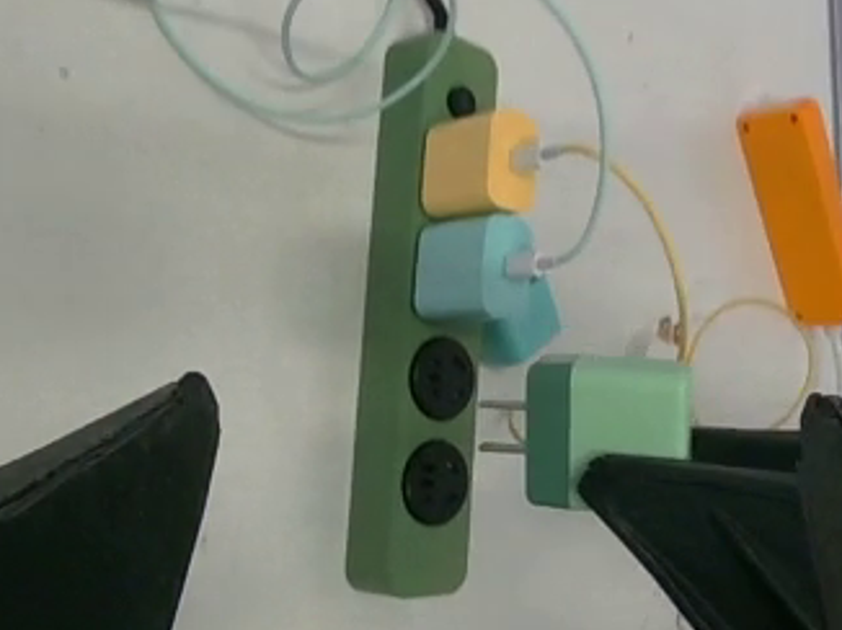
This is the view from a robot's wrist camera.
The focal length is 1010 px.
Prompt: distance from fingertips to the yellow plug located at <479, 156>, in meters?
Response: roughly 0.274 meters

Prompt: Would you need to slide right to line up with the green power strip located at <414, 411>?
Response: no

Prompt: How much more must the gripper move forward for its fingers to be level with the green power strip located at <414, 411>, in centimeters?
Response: 15.2 centimeters more.

